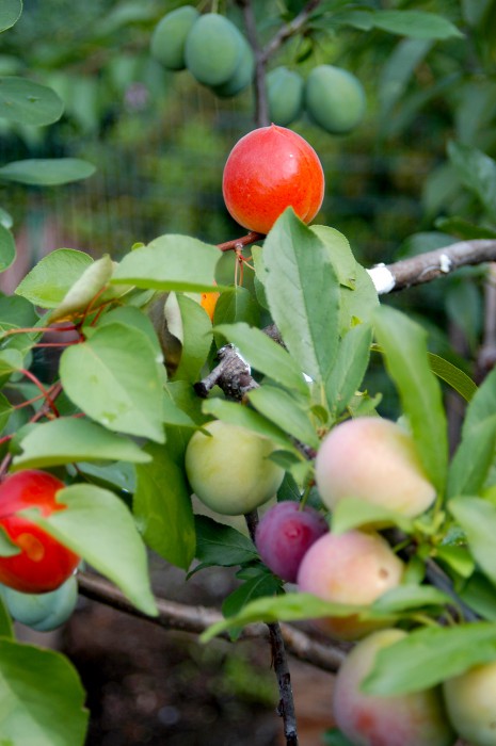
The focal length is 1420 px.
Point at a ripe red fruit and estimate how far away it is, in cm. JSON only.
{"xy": [272, 178], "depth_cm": 65.8}
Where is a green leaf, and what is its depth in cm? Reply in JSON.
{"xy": [415, 387], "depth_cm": 50.4}
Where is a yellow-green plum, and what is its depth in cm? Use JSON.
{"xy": [372, 467], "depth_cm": 49.7}
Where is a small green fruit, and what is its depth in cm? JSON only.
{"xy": [232, 468], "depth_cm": 57.2}
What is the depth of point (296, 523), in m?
0.529
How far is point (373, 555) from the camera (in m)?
0.491
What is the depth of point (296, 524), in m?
0.529
